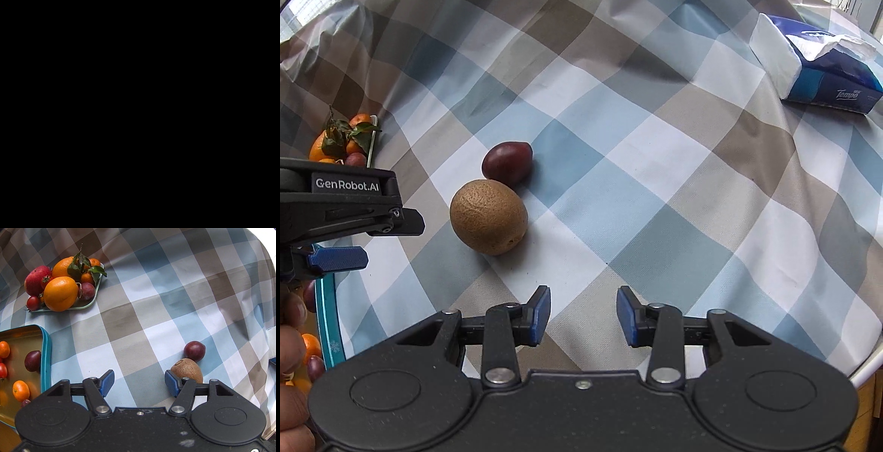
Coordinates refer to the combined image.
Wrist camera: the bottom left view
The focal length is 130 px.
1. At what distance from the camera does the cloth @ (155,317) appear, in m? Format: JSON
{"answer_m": 0.248}
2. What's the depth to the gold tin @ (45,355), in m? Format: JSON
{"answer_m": 0.178}
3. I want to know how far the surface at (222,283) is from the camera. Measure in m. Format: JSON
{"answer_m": 0.246}
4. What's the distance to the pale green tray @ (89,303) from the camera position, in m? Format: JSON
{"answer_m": 0.240}
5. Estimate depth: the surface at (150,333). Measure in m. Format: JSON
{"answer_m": 0.236}
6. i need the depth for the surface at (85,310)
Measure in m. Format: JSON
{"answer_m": 0.241}
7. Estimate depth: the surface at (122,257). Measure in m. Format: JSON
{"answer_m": 0.264}
